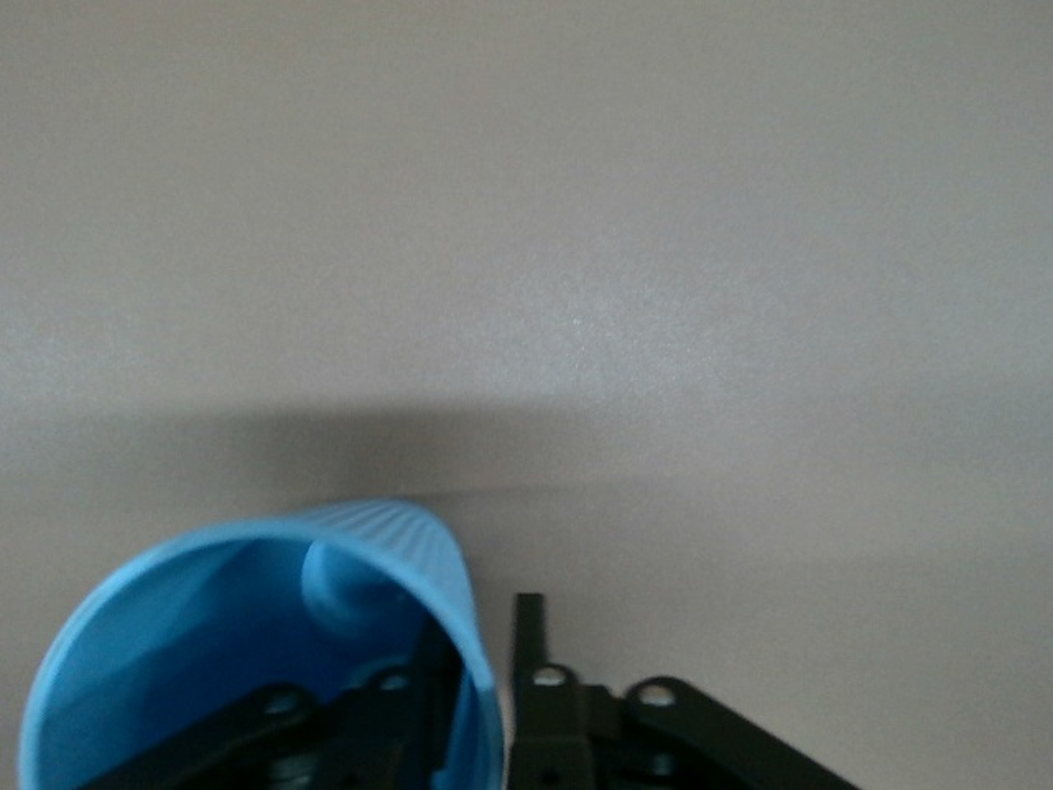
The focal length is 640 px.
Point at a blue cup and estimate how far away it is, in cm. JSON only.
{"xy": [316, 599], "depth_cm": 20.4}
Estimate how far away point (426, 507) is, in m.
0.211
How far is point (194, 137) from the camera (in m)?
0.207
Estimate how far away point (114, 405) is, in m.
0.208
